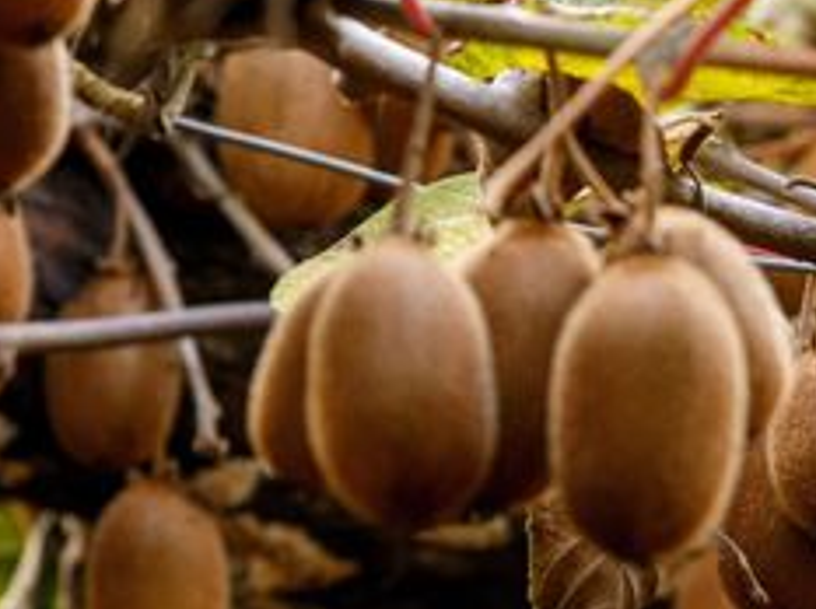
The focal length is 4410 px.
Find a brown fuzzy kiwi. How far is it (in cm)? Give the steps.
Position in the image: (649, 407)
Opposite edges: (642, 558), (656, 257)
Apparent span = √((656 - 642)² + (558 - 257)²) = 301 px
True span ≈ 5.9 cm
Depth = focal length × true span / apparent span = 4410 × 5.9 / 301 = 86.4 cm
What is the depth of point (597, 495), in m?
0.869
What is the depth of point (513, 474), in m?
0.894
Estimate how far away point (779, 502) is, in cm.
106.6
